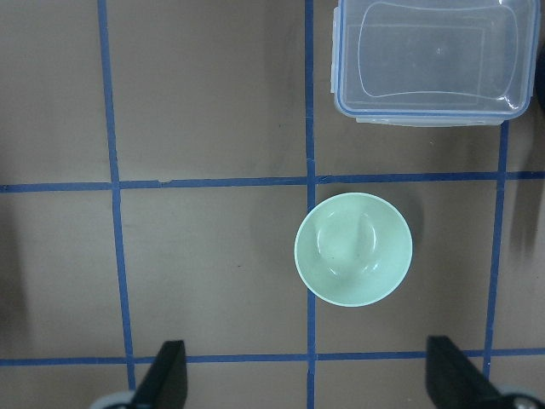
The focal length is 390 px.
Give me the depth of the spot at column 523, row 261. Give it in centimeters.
Seen from the camera, the spot at column 523, row 261 lies at a depth of 50.9 cm.

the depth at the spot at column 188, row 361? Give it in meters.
The depth of the spot at column 188, row 361 is 0.532 m.

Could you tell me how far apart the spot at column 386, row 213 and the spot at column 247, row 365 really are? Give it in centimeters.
The actual distance between the spot at column 386, row 213 and the spot at column 247, row 365 is close to 27.8 cm.

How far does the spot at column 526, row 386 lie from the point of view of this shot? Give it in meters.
From the viewpoint of this photo, the spot at column 526, row 386 is 0.538 m away.

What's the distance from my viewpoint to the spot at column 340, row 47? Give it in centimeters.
The distance from the camera to the spot at column 340, row 47 is 39.4 cm.

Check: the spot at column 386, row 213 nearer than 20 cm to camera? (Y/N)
N.

